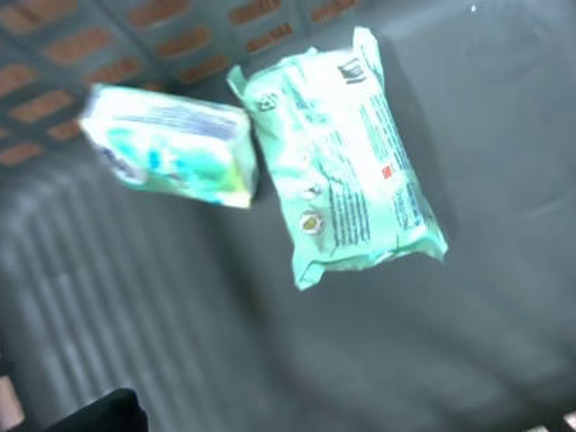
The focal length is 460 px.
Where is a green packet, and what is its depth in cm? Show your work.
Location: (356, 209)
Opposite edges: (301, 55), (371, 265)
Size in pixels = √((371 - 301)² + (265 - 55)²) = 221 px
True size ≈ 11.2 cm
Depth = focal length · true size / size in pixels = 460 · 11.2 / 221 = 23.3 cm
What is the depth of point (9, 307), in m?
0.249
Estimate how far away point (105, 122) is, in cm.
20.2
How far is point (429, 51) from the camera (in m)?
0.246
